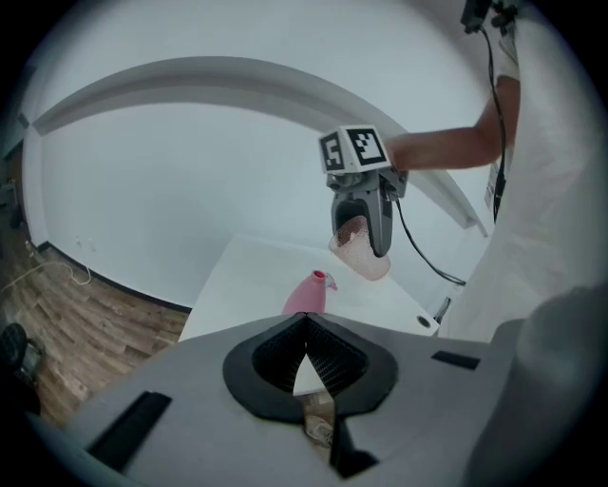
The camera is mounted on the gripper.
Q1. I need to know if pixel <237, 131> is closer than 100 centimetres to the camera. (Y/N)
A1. Y

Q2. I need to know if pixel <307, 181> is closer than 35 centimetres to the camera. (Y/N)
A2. N

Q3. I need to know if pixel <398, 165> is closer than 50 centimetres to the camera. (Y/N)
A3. Y

